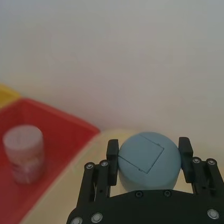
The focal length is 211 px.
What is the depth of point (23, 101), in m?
0.393
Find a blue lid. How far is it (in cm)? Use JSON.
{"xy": [144, 158], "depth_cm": 15.4}
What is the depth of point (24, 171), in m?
0.303
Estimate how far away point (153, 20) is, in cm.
31.7
